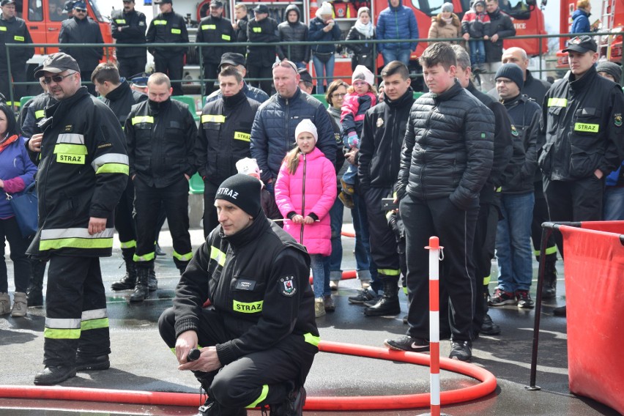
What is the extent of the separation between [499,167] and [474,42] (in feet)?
29.5

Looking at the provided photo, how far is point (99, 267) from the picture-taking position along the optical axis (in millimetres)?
6508

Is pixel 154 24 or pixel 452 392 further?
pixel 154 24

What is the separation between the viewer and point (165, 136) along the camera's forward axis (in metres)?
8.78

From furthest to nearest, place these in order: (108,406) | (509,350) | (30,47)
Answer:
(30,47), (509,350), (108,406)

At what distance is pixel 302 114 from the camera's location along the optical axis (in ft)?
27.4

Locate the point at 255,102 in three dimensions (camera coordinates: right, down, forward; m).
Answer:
(-0.58, -1.10, 8.98)

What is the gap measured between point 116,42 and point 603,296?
13.1 m

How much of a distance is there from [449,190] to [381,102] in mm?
1824

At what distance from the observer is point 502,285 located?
27.8 feet

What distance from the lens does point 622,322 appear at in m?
4.98

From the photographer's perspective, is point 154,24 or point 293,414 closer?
point 293,414

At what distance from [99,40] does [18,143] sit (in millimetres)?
7366

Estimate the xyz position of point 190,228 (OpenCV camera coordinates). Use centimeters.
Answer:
(-187, 32, 1331)

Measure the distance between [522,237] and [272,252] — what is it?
13.9ft

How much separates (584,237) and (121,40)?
1144cm

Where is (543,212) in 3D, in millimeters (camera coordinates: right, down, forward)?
(2431, 50, 9055)

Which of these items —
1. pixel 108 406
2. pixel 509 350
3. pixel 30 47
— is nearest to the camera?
pixel 108 406

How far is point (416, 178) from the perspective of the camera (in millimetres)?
6570

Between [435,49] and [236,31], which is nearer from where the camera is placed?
[435,49]

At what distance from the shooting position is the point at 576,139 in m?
7.48

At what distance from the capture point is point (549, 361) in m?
6.46

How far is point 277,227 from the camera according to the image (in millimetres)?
4988
